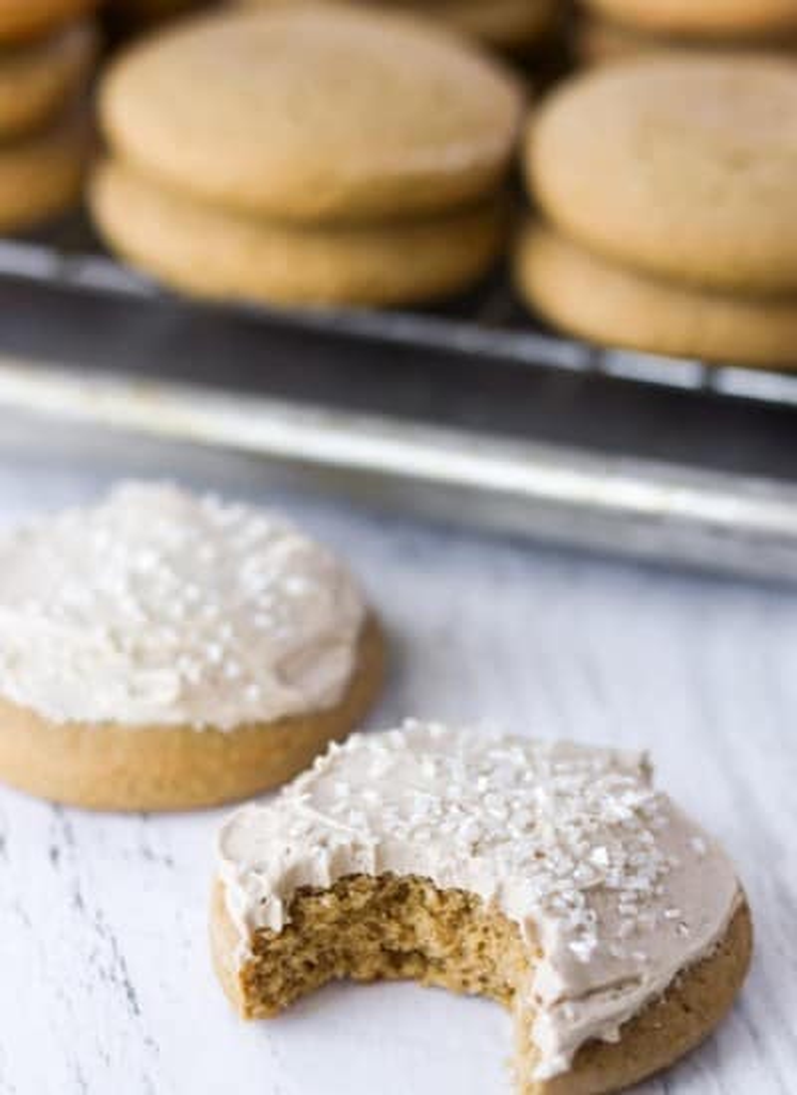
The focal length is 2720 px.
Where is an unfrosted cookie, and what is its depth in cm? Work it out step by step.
Location: (289, 247)
Opposite edges: (98, 227), (489, 263)
Size in the image = √((489 − 98)² + (263 − 227)²) = 393 px
Real size ≈ 6.4 cm
Distance = focal length × real size / size in the image = 2720 × 6.4 / 393 = 44.3 cm
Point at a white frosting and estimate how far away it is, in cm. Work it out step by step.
Location: (507, 855)
Opposite edges: (244, 807), (730, 918)
Size in the image = √((730 − 244)² + (918 − 807)²) = 499 px
Real size ≈ 6.5 cm
Distance = focal length × real size / size in the image = 2720 × 6.5 / 499 = 35.4 cm
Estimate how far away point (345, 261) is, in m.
0.440
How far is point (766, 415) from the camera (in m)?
0.458
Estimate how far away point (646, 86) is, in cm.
45.2
